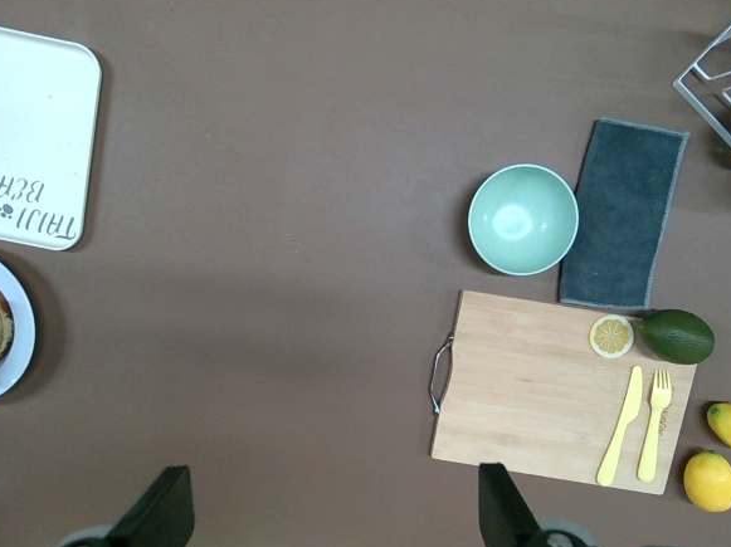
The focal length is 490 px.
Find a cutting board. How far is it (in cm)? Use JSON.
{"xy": [532, 400], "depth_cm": 65.2}
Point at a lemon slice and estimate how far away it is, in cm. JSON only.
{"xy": [610, 333], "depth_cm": 63.8}
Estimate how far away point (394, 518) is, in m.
0.687
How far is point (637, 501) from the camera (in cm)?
67.5
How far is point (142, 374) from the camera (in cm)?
66.8
